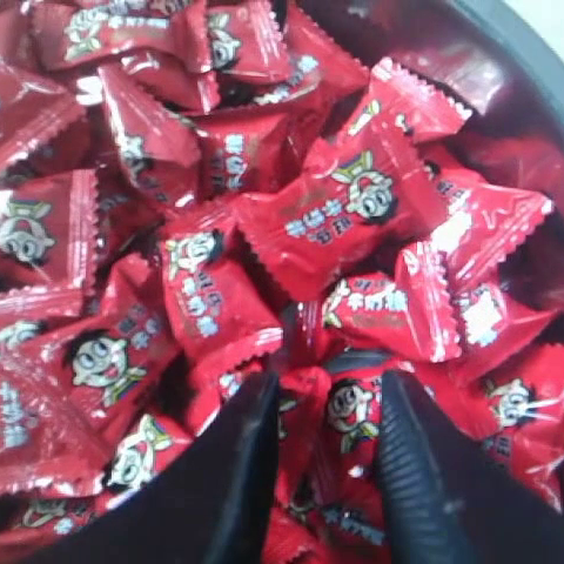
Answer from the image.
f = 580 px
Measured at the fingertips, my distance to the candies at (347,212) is 1.7 inches.
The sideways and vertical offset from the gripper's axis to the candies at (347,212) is 0.2 inches to the right and 1.5 inches up.
